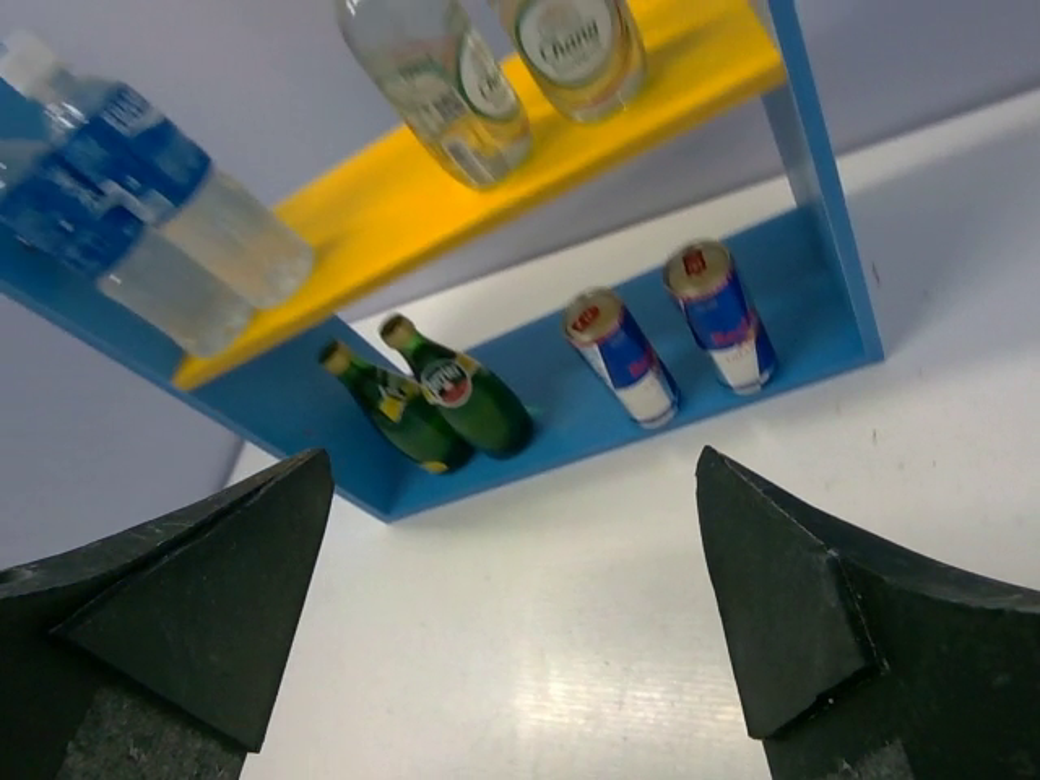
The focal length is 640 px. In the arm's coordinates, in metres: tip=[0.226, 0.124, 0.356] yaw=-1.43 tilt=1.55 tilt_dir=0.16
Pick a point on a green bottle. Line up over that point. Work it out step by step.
Green bottle: pixel (478, 405)
Where the gripper would land: (831, 727)
Offset right in the picture ≈ -0.216 m
Offset up in the picture ≈ 0.267 m
Picture right, in the arm's axes = (cos(yaw), sin(yaw)) = (cos(-1.43), sin(-1.43)) = (0.140, -0.990)
Picture up, in the arm's axes = (-sin(yaw), cos(yaw)) = (0.990, 0.140)
Move = offset right · picture right + offset up · picture up = -0.216 · (0.140, -0.990) + 0.267 · (0.990, 0.140) = (0.234, 0.251) m
New position = tip + move = (0.226, 0.124) + (0.234, 0.251) = (0.460, 0.375) m
Length of the move = √(0.234² + 0.251²) = 0.343 m
Lined up before the move (within 0.02 m)? 0.343 ≥ 0.02, so no
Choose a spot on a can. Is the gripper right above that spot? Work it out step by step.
Can: pixel (602, 329)
Where the gripper would land: (831, 727)
Offset right in the picture ≈ -0.068 m
Offset up in the picture ≈ 0.249 m
Picture right, in the arm's axes = (cos(yaw), sin(yaw)) = (cos(-1.43), sin(-1.43)) = (0.140, -0.990)
Picture up, in the arm's axes = (-sin(yaw), cos(yaw)) = (0.990, 0.140)
Move = offset right · picture right + offset up · picture up = -0.068 · (0.140, -0.990) + 0.249 · (0.990, 0.140) = (0.237, 0.102) m
New position = tip + move = (0.226, 0.124) + (0.237, 0.102) = (0.463, 0.226) m
Length of the move = √(0.237² + 0.102²) = 0.258 m
Lined up (within 0.02 m)? 0.258 ≥ 0.02, so no
